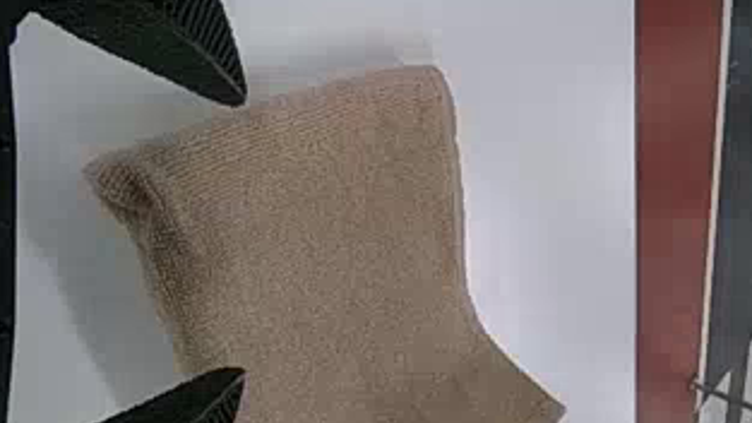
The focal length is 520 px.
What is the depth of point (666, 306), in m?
2.77
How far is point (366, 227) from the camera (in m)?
0.27
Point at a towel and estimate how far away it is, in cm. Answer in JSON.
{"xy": [287, 207], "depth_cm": 23.6}
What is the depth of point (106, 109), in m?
0.20
